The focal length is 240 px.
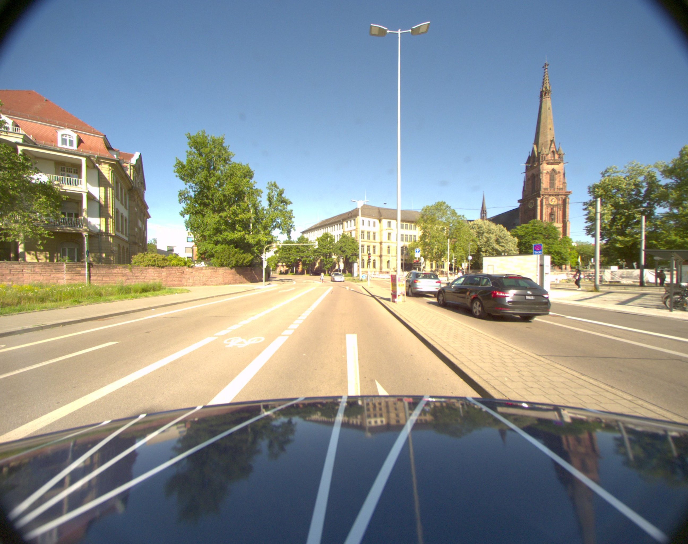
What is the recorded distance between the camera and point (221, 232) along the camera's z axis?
32352mm

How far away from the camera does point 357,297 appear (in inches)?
634

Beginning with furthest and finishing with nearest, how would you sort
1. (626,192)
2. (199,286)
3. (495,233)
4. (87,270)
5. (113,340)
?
(495,233), (626,192), (199,286), (87,270), (113,340)

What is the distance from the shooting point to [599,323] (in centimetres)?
811

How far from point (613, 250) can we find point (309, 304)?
5582 cm

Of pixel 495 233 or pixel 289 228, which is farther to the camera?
pixel 495 233

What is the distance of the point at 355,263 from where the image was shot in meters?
68.5

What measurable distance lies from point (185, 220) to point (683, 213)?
6847 centimetres

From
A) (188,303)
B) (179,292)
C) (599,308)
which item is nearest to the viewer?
(599,308)

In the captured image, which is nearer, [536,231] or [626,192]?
[626,192]

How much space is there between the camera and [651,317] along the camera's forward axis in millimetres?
8979

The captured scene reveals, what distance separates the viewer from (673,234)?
3494 centimetres

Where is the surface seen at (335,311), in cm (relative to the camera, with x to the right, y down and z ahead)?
(-41, 158, 1035)

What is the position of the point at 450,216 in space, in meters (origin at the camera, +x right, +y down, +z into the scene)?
(27.83, -15.48, 63.94)

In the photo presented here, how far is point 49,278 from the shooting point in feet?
61.6

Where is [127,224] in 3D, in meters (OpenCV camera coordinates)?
(-34.58, -7.92, 38.31)

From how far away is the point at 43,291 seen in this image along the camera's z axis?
39.4 feet

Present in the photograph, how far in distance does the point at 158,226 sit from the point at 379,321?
3500 inches

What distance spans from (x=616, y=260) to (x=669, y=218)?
31.6 ft

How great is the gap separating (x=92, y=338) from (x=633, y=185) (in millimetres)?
70908

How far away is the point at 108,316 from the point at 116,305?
3135 mm

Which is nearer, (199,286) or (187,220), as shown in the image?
(199,286)

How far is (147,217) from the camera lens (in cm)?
6019
